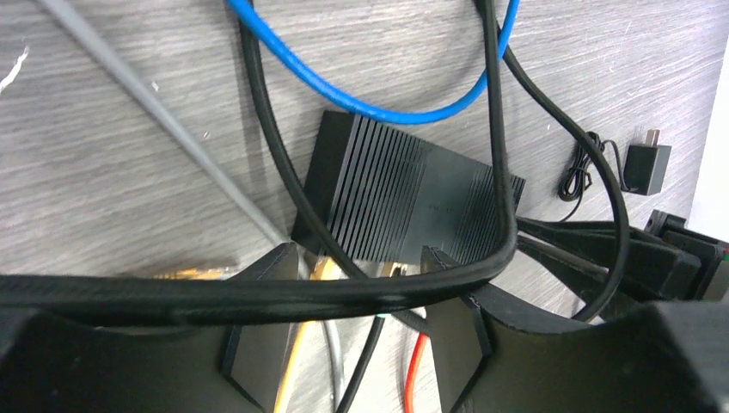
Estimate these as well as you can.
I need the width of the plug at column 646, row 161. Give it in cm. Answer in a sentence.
A grasp on the plug at column 646, row 161 requires a jaw opening of about 3.9 centimetres.
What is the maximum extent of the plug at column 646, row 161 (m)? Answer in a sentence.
Judging from the image, the plug at column 646, row 161 is about 0.065 metres long.
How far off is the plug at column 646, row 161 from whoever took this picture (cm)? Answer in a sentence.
The plug at column 646, row 161 appears at a camera distance of 36.4 centimetres.
